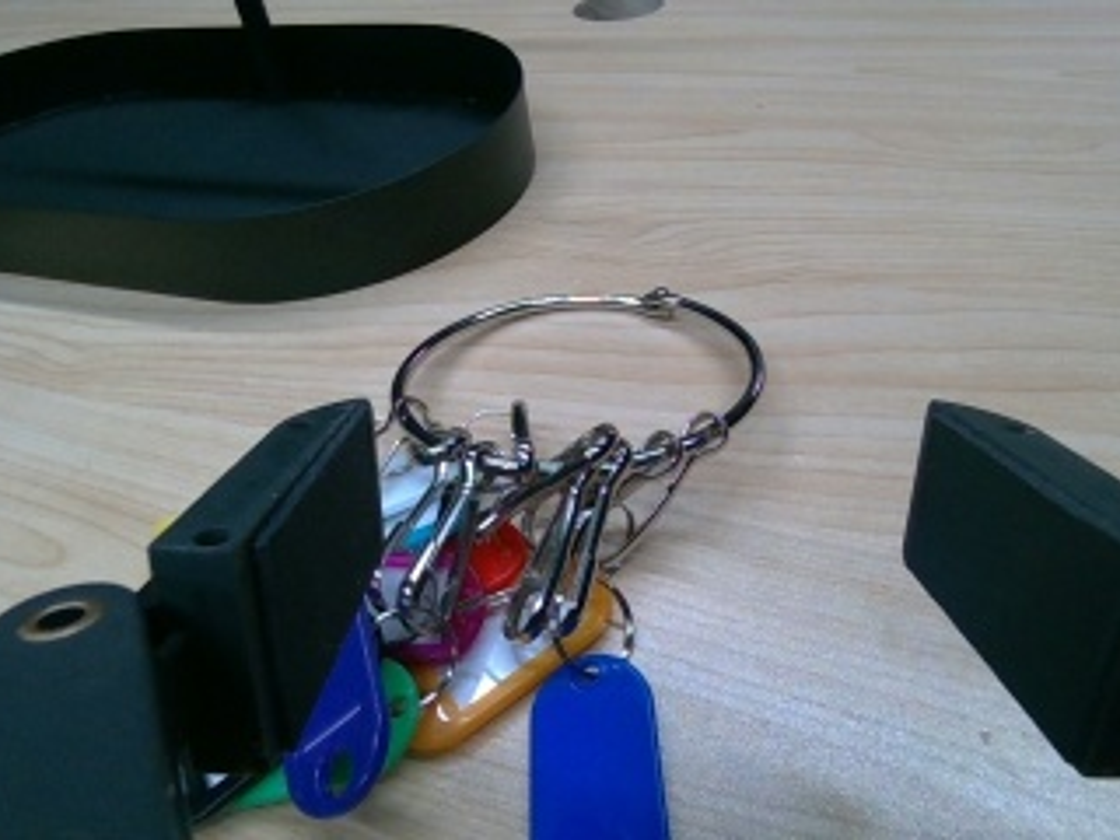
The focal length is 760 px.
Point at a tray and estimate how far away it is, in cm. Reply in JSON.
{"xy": [222, 166], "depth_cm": 31.4}
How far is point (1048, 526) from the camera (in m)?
0.073
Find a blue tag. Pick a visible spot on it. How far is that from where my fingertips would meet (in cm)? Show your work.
Where the fingertips would meet: pixel (643, 464), depth ≈ 11.2 cm
Blue tag: pixel (596, 796), depth ≈ 11.8 cm
Forward = object depth - fingertip depth = 11.8 - 11.2 = 0.6 cm
Right of the fingertips ≈ -0.7 cm
Down from the fingertips ≈ 5.2 cm
Total distance = √(forward² + right² + down²) = √(0.6² + (-0.7)² + 5.2²) = 5.3 cm
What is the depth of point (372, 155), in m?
0.305
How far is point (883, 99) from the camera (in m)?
0.295
